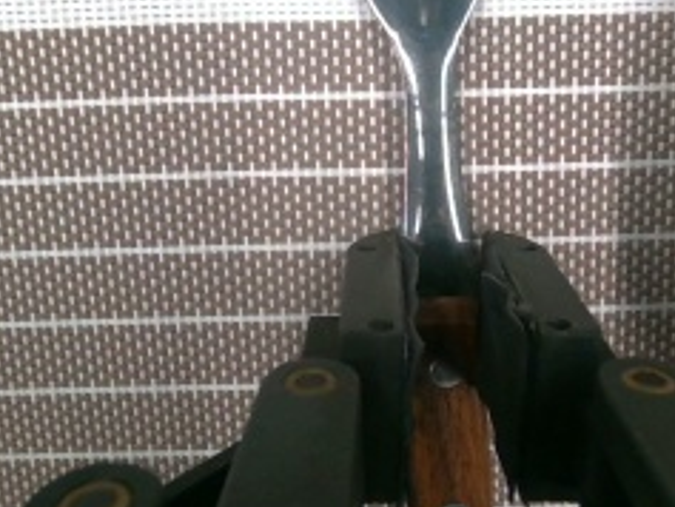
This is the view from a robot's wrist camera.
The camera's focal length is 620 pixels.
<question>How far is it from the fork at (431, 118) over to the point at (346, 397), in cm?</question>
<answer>About 4.6cm.</answer>
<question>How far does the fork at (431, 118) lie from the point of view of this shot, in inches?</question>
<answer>About 3.7in.</answer>
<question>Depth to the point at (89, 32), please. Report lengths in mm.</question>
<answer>About 105mm.</answer>
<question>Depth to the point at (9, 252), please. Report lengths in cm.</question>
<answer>About 11.4cm.</answer>
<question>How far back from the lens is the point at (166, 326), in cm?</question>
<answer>About 11.5cm.</answer>
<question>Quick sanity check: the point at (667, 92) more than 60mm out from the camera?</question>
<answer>Yep.</answer>
